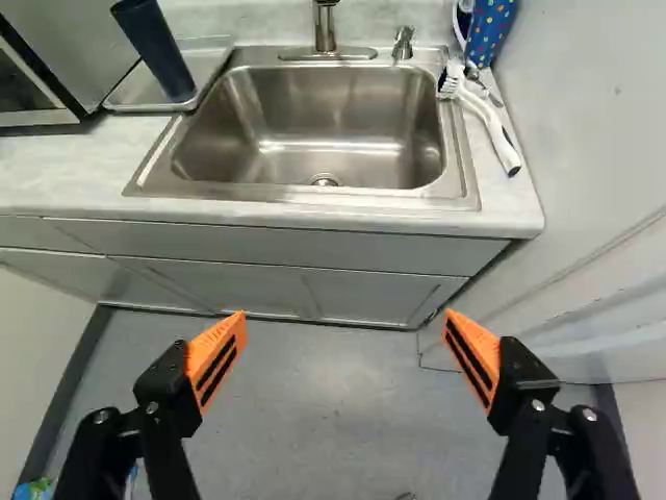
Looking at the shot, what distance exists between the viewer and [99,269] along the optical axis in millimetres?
722

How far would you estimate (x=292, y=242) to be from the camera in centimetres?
48.3

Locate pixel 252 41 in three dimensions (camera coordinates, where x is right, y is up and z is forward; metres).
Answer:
(-0.252, 0.616, 0.688)

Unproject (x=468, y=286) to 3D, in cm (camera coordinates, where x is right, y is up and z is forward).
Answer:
(31.7, -6.7, 62.5)

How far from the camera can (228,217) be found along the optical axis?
1.407 feet

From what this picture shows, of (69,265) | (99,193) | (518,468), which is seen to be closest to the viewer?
(518,468)

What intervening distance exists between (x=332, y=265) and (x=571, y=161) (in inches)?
17.20

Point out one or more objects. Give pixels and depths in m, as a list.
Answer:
- cup (155, 47): 0.491 m
- tray (133, 98): 0.592 m
- sink (318, 130): 0.765 m

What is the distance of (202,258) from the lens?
0.589 m

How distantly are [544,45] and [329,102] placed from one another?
19.09 inches

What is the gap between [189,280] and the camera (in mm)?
751

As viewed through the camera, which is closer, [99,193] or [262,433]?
[99,193]

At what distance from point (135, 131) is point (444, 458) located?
1.403m

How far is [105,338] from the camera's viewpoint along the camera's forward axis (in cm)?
117.5

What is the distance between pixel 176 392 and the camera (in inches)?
4.28

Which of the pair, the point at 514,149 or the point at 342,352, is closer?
the point at 514,149

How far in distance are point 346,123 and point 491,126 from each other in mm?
419

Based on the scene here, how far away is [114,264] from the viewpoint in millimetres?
666
